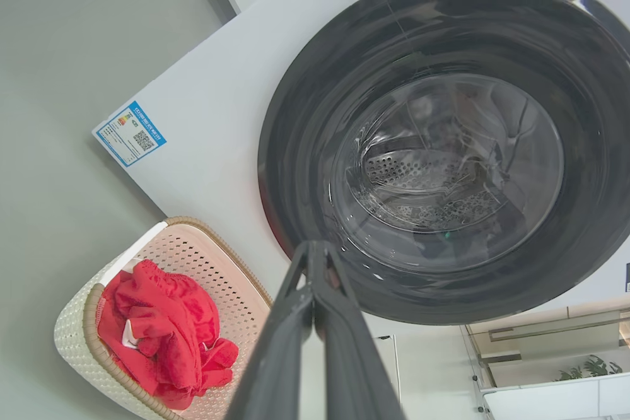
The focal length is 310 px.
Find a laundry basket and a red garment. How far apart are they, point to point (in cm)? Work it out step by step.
Laundry basket: pixel (180, 244), depth ≈ 47.6 cm
Red garment: pixel (182, 359), depth ≈ 39.9 cm
Offset in the image plane ≈ 15.5 cm
Depth offset = 47.6 − 39.9 = 7.7 cm
Distance = √(offset in the image plane² + depth offset²) = √(15.5² + 7.7²) = 17.3 cm
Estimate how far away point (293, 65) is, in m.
0.355
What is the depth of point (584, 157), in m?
0.338
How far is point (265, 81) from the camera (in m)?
0.391
